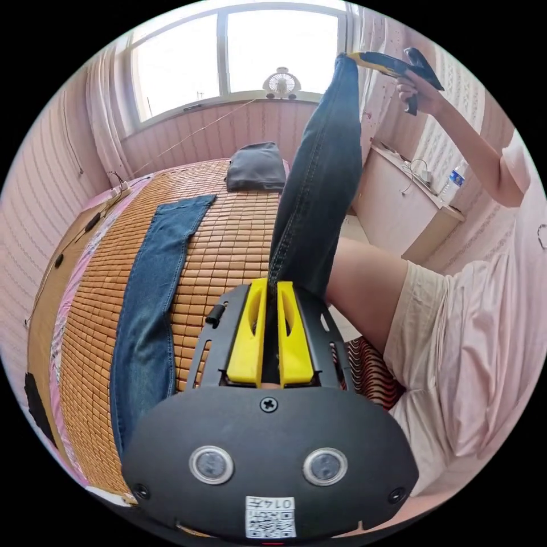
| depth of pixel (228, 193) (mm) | 691 |
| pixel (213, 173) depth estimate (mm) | 837 |
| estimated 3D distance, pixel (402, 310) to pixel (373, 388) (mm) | 209 |
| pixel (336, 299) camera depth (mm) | 425 |
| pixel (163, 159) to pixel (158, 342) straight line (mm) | 2072 |
